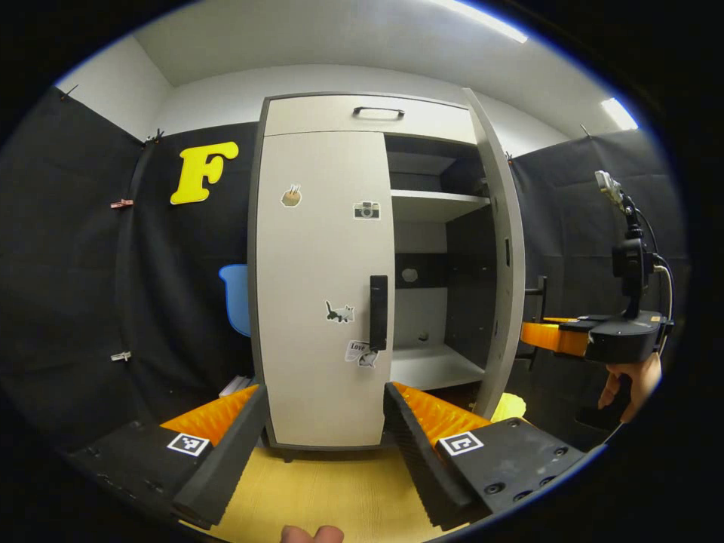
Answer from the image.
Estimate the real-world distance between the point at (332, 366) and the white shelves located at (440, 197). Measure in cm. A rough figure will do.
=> The distance is about 44cm.
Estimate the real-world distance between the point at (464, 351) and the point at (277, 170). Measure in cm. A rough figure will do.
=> The distance is about 70cm.
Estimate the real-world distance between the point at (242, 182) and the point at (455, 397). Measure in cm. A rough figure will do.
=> The distance is about 111cm.
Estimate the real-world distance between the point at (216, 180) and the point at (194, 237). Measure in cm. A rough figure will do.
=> The distance is about 28cm.
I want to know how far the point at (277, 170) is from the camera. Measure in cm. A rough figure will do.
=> It's about 42cm away.
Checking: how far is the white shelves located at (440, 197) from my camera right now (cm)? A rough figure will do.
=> Roughly 46cm.
